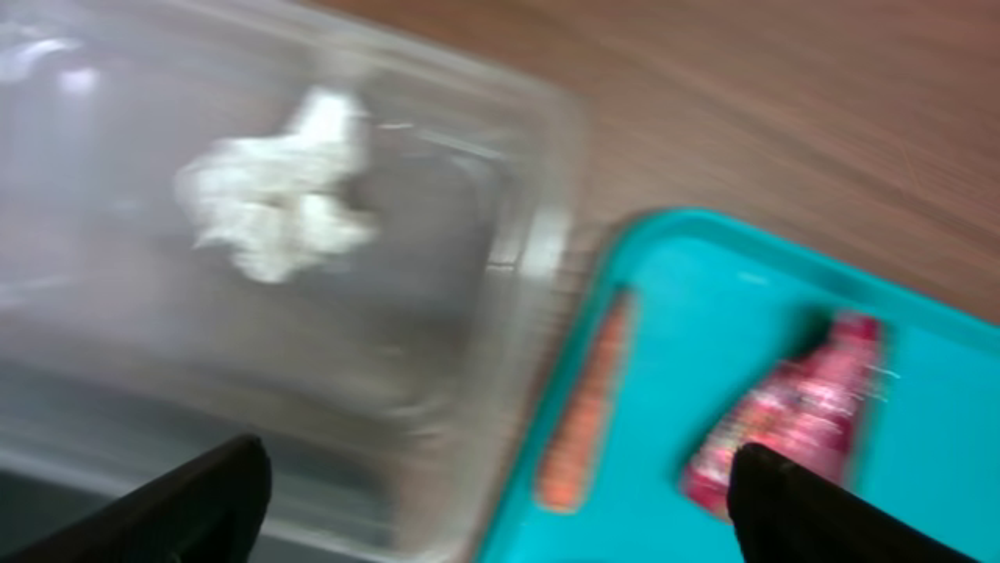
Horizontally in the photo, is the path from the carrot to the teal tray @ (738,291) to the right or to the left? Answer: Right.
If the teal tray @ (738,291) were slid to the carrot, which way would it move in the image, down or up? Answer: Down.
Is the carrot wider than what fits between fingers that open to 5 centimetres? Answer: No.
